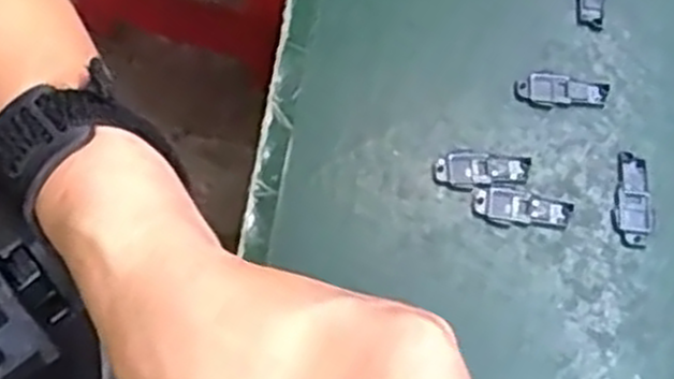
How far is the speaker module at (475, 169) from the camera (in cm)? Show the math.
Endpoints: (433, 168), (528, 177)
Real size ≈ 4.0 cm
Apparent size = √((528 - 433)² + (177 - 168)²) = 95 px
Focal length ≈ 860 px
Depth = focal length · real size / apparent size = 860 · 4.0 / 95 = 36.2 cm
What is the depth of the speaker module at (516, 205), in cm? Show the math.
Endpoints: (471, 205), (573, 209)
Real size ≈ 4.2 cm
Apparent size = √((573 - 471)² + (209 - 205)²) = 102 px
Depth = focal length · real size / apparent size = 860 · 4.2 / 102 = 35.4 cm
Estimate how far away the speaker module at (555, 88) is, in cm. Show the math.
Endpoints: (513, 88), (608, 96)
Real size ≈ 4.1 cm
Apparent size = √((608 - 513)² + (96 - 88)²) = 95 px
Depth = focal length · real size / apparent size = 860 · 4.1 / 95 = 37.1 cm
